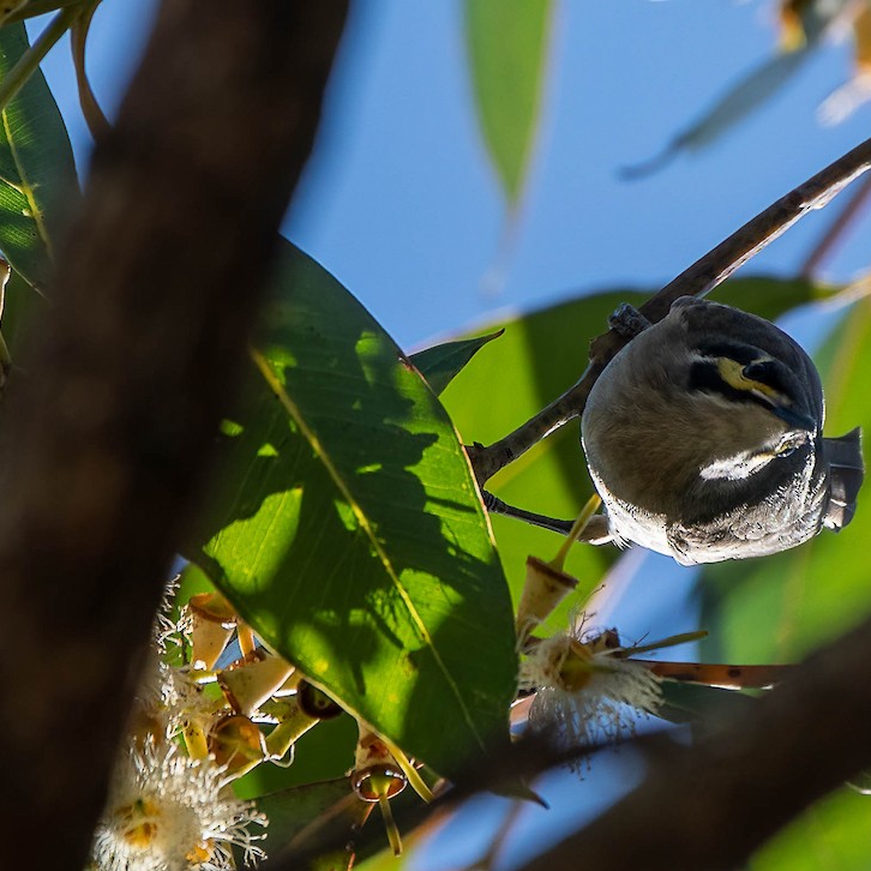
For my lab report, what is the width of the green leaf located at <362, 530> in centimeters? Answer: 5.9
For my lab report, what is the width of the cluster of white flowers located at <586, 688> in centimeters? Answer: 3.2
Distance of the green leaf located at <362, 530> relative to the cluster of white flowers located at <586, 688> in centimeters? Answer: 6.0
